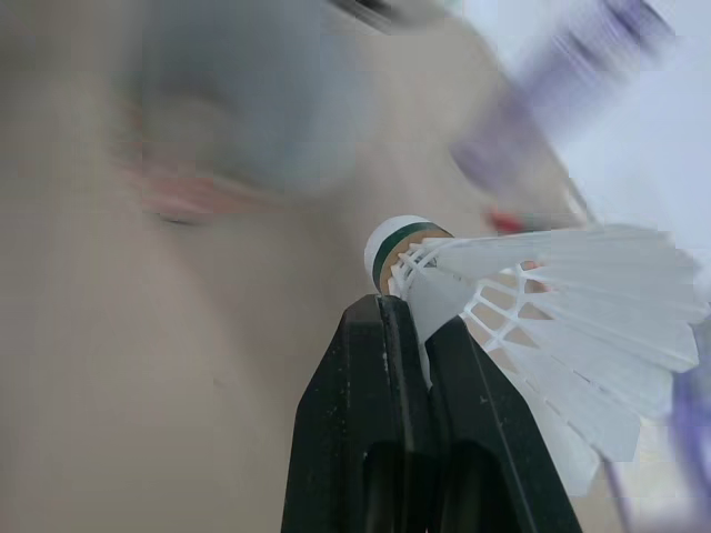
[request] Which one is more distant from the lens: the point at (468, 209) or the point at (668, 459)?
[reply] the point at (468, 209)
